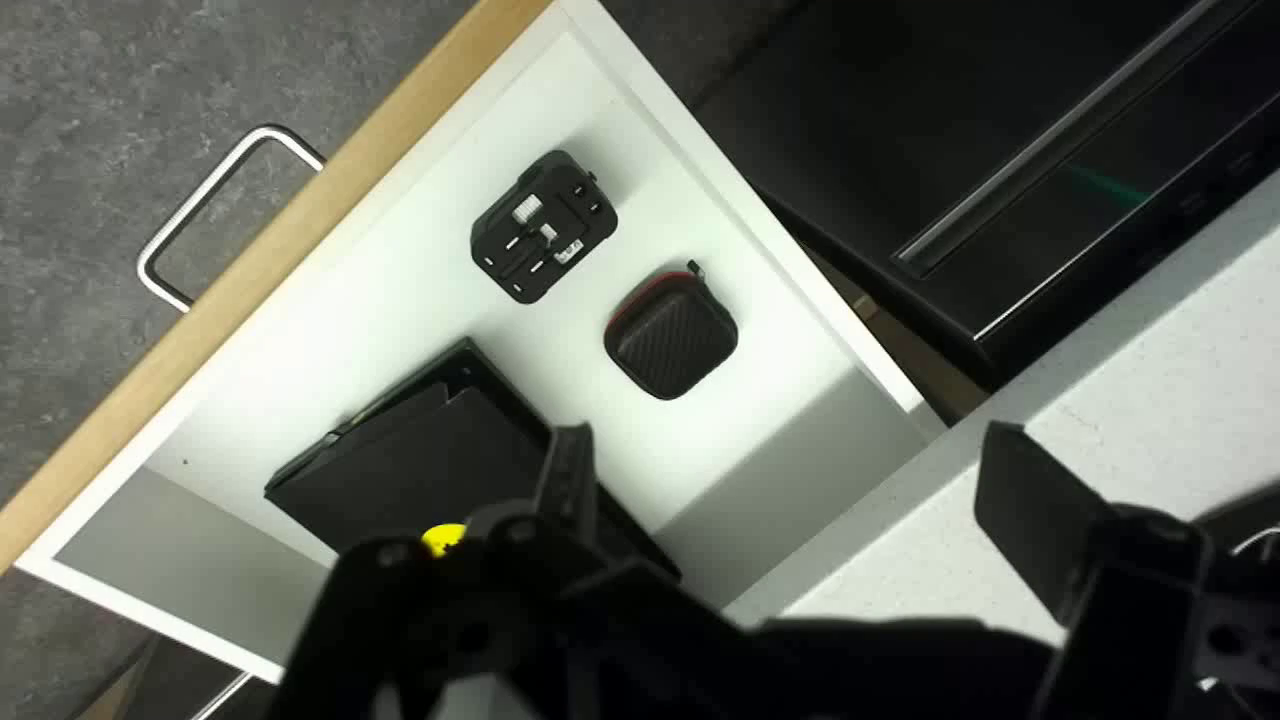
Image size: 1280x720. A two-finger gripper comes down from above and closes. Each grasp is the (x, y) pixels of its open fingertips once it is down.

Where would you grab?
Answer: [[492, 176], [584, 263]]

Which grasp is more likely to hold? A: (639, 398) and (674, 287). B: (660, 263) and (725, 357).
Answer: B

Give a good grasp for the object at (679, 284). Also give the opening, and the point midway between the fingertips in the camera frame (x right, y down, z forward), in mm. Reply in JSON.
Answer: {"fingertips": [[617, 377], [722, 284]], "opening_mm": 90, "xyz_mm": [16, -19, 468]}

